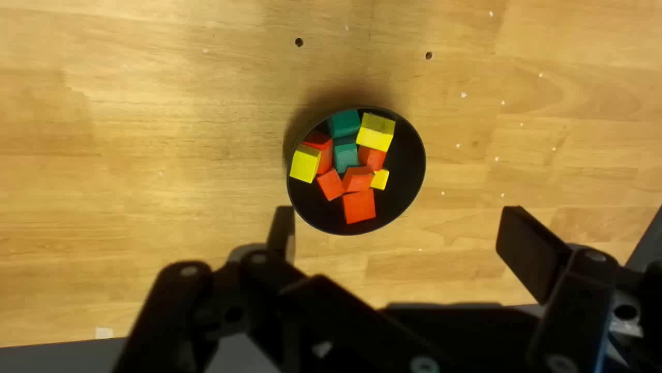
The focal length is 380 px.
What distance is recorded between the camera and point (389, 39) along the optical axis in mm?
442

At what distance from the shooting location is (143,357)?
0.077 meters

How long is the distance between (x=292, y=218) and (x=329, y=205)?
38.8 centimetres

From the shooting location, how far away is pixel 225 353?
25.30 inches

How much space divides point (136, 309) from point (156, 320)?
55.1 centimetres

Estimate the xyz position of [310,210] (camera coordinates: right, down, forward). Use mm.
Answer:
(-31, 29, 510)

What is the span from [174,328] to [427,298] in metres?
0.641

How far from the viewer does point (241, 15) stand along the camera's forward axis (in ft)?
1.310

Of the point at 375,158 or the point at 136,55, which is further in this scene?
the point at 375,158

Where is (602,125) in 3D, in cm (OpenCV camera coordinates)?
(39.9, -9.4, 56.2)

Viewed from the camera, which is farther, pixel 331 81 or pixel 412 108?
pixel 412 108

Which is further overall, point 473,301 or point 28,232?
point 473,301

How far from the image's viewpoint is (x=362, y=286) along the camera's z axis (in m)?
0.625

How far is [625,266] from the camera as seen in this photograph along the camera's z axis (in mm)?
738

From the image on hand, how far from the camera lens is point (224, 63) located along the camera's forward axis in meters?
0.419

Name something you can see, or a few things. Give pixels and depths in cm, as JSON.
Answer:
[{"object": "red block", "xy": [359, 206], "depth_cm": 51.2}, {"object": "yellow block", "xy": [305, 164], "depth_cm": 45.3}, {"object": "bowl", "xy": [409, 170], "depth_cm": 50.0}, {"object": "green block", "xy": [346, 156], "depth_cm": 48.1}]

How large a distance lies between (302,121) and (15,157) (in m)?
0.324

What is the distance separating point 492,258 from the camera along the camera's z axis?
653mm
